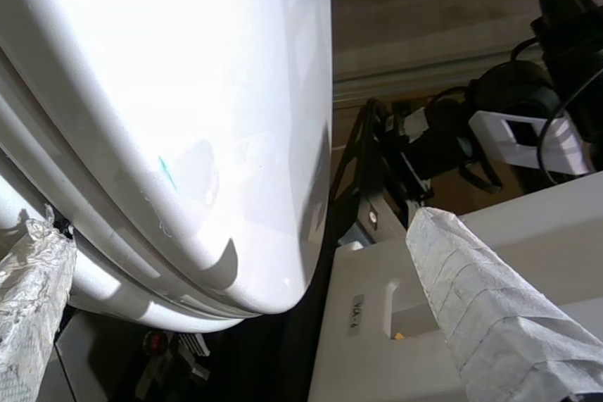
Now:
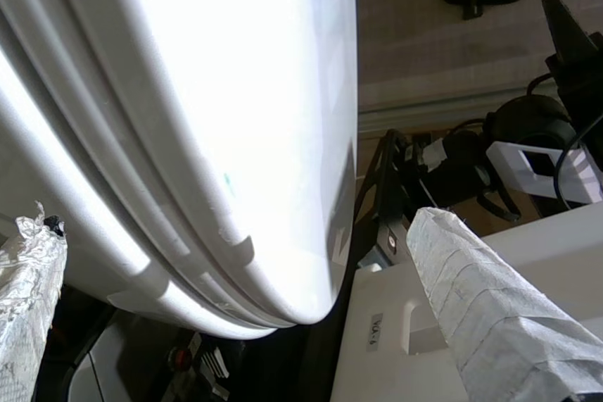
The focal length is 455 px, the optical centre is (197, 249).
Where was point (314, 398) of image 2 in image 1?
[293, 385]
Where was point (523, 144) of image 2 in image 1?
[506, 113]
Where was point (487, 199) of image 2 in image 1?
[468, 171]
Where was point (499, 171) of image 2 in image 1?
[482, 141]
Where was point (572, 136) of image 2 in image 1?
[556, 104]
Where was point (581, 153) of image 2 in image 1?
[564, 122]
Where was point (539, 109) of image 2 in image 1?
[523, 76]
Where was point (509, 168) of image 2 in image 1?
[492, 138]
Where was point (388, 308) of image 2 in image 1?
[369, 288]
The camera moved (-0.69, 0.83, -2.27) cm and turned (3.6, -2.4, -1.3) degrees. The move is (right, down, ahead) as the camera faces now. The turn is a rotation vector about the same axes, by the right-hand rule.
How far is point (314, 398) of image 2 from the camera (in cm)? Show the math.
Same point in image 1: (293, 385)
Lens distortion: small
Corrected for the turn = (293, 385) rotated by (-3.6, 2.4, 1.3) degrees = (312, 421)
Disparity in y = 421 - 398 = 23 px
Pixels from centre = 421 - 249 = 172 px
Depth = (focal length × move down - pixels from centre × move ahead) / disparity = (455 × 0.83 - 172 × (-2.27)) / 23 = (377.65 - (-390.44)) / 23 = 768.09 / 23 = 33.4 cm
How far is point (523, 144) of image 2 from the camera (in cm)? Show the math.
Same point in image 1: (506, 113)
Lens distortion: small
Corrected for the turn = (506, 113) rotated by (-3.6, 2.4, 1.3) degrees = (532, 147)
Disparity in x = 532 - 523 = 9 px, too small to triangulate
Depth ≈ 48.8 cm
